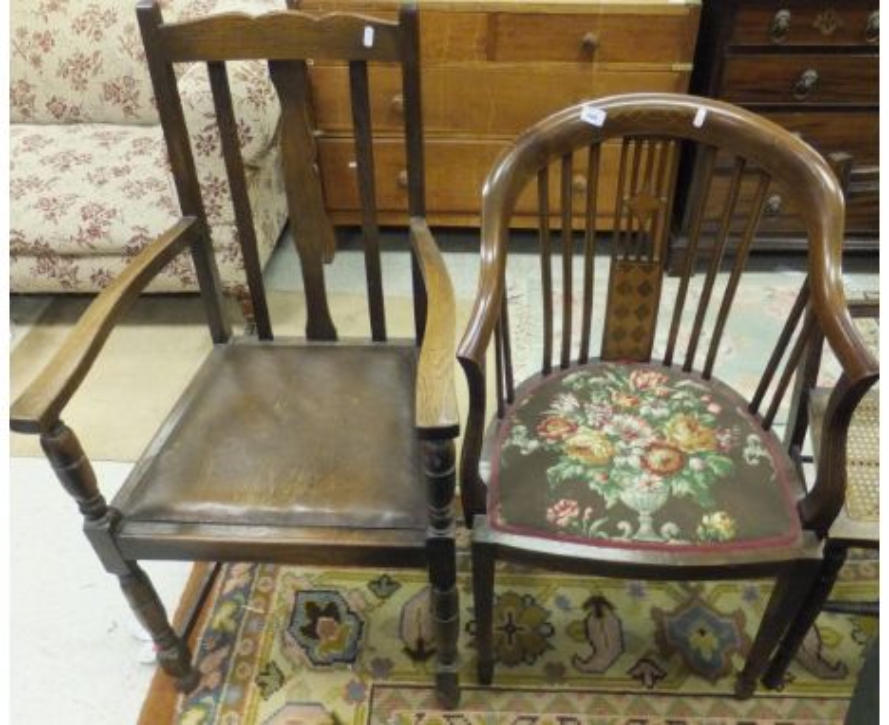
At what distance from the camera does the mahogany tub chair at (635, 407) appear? It's 142.8 cm away.
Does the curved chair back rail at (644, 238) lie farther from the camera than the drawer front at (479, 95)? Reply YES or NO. NO
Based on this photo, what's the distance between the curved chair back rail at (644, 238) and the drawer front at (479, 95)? roughly 90.6 cm
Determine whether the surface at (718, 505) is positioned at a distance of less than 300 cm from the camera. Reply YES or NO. YES
